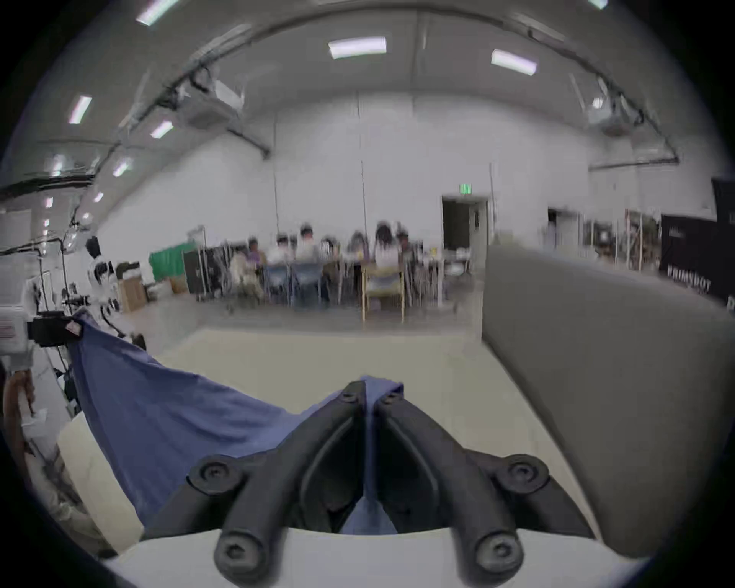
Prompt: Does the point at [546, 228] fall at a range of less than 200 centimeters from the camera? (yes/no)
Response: No.

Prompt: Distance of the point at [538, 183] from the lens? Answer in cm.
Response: Approximately 480.8 centimeters.

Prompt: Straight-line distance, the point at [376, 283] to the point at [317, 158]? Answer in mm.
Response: Approximately 4658 millimeters.

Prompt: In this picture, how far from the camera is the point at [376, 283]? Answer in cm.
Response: Approximately 284.5 centimeters.

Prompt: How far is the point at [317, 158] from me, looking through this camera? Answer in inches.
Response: Approximately 207.6 inches.

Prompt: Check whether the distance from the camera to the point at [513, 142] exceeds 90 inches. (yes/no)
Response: Yes.

